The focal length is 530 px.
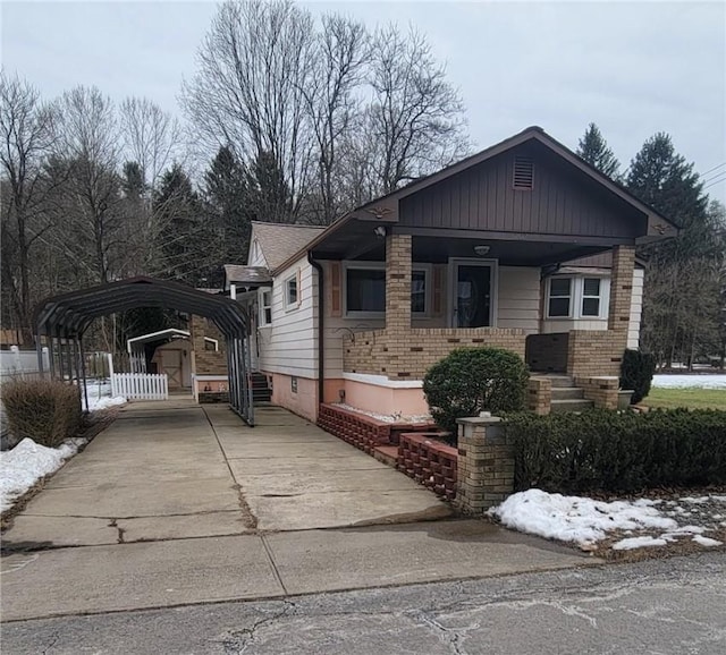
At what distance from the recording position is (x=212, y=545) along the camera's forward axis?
4.21 metres

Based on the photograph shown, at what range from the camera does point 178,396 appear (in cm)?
1992

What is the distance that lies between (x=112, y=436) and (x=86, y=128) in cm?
1535

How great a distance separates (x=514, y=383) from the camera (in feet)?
22.2

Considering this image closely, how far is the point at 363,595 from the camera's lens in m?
3.33

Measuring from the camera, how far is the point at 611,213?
31.1 ft

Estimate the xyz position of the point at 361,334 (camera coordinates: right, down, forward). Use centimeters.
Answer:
(-3, 14, 983)

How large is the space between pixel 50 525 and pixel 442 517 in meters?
3.53

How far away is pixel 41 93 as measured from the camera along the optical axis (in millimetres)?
19734

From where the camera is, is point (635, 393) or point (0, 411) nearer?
point (0, 411)

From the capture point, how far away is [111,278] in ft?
73.7

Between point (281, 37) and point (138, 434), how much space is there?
86.4 feet

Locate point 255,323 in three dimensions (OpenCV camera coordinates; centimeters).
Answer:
(-371, -14, 1831)

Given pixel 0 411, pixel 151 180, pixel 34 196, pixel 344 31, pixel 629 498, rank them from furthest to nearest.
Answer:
1. pixel 344 31
2. pixel 151 180
3. pixel 34 196
4. pixel 0 411
5. pixel 629 498

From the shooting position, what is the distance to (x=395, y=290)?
8.41 m

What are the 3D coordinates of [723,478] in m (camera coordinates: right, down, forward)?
(3.68, 1.55, 5.40)

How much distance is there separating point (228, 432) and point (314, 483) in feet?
14.6

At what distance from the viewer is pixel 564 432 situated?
500cm

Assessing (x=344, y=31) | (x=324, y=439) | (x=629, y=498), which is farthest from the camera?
(x=344, y=31)

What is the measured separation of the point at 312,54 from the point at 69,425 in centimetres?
2670

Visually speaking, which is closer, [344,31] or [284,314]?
[284,314]

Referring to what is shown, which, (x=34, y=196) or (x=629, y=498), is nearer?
(x=629, y=498)

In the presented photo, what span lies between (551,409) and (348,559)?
18.3ft
